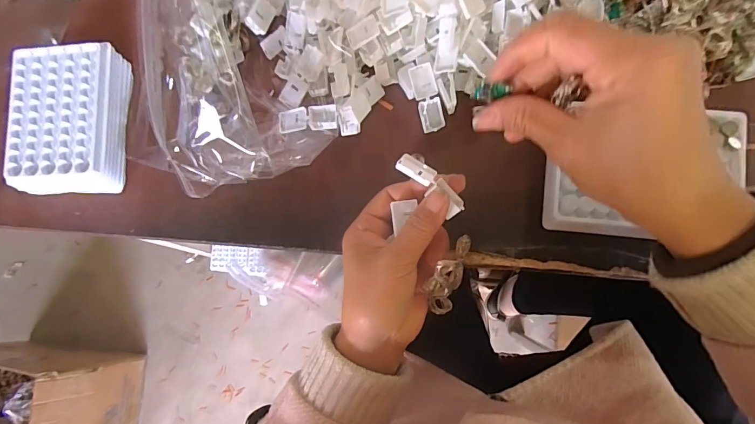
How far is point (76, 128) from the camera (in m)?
0.36
